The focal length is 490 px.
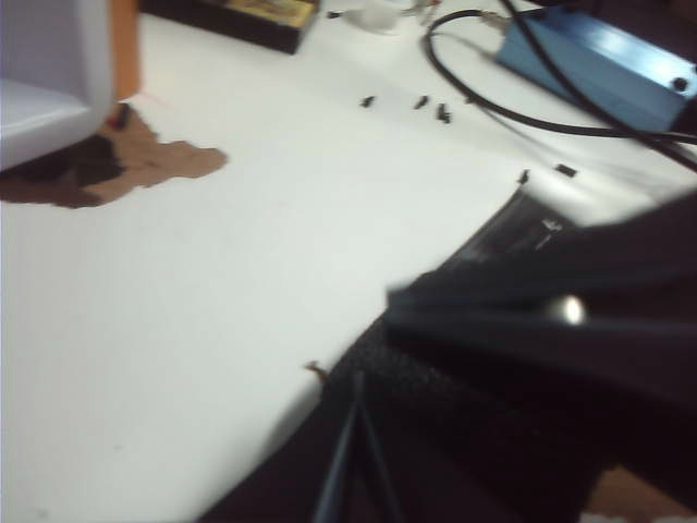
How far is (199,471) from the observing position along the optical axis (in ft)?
0.436

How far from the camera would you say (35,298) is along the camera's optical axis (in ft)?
0.528

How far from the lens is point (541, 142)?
12.66 inches

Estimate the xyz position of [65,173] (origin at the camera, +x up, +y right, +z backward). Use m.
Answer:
(0.037, -0.120, -0.204)

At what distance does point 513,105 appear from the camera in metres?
0.355

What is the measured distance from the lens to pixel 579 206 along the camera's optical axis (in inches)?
10.89

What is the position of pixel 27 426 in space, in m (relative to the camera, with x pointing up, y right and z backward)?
(-0.044, -0.089, -0.134)

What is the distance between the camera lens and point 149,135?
0.234 metres

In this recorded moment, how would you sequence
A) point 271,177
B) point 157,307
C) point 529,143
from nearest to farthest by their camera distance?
1. point 157,307
2. point 271,177
3. point 529,143

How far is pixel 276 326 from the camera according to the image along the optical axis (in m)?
0.173

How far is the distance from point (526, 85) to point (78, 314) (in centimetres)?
35.0

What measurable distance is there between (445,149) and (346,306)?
0.142m

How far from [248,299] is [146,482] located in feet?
0.225

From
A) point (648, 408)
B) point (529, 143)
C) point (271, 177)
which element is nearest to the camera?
point (648, 408)

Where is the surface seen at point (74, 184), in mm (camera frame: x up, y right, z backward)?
(32, -114, -201)

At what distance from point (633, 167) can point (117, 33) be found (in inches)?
12.24

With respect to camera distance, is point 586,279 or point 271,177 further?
point 271,177

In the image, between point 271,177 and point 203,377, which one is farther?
point 271,177

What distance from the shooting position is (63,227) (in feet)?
0.604

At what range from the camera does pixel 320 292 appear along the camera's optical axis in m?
0.188

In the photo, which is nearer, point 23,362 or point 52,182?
point 23,362

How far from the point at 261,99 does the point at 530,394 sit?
0.244m

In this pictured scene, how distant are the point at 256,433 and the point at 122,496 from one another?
3.6 centimetres
